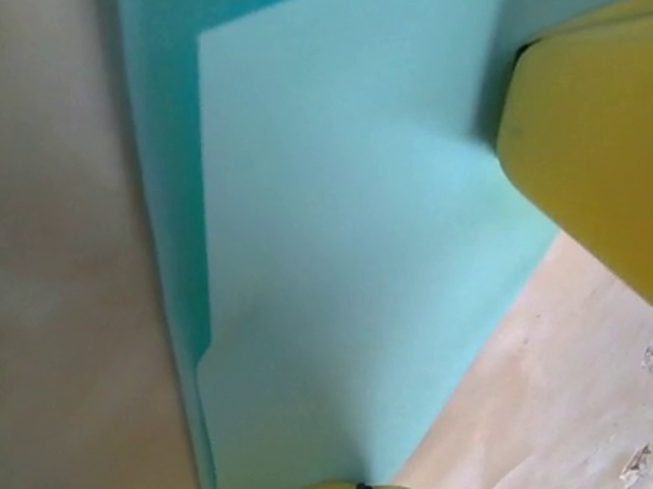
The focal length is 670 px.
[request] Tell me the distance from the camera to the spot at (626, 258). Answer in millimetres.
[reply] I'd estimate 65 mm.
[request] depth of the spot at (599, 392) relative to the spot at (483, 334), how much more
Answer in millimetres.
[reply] About 33 mm further away.
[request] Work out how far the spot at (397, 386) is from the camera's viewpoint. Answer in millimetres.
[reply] The depth is 88 mm.
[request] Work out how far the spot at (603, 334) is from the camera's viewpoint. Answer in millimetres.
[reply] About 118 mm from the camera.
